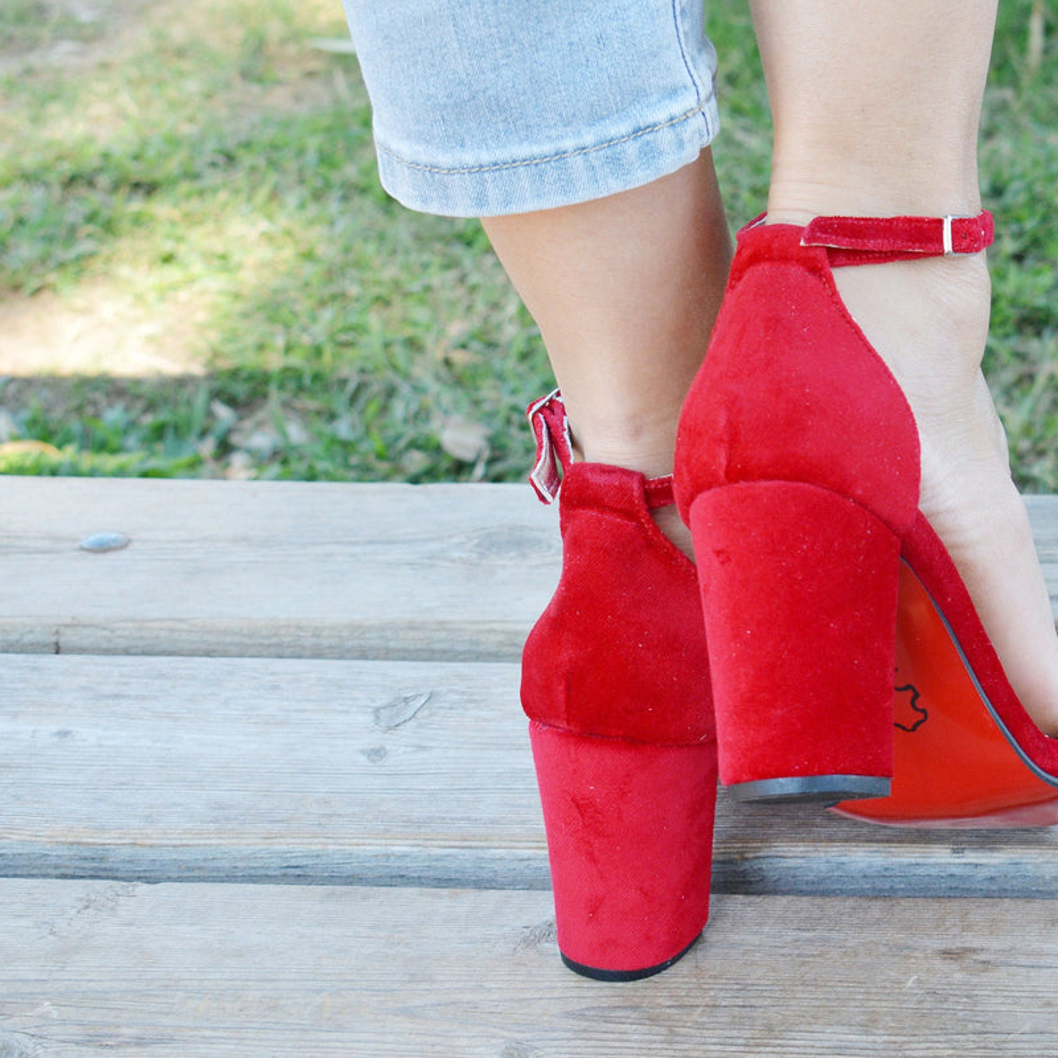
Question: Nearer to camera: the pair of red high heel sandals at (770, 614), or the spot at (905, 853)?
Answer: the pair of red high heel sandals at (770, 614)

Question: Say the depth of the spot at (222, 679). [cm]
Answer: 82.2 cm

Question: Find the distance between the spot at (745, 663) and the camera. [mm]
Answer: 620 mm

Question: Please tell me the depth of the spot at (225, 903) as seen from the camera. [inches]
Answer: 27.9 in

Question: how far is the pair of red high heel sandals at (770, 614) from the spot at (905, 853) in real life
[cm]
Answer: 13.9 cm

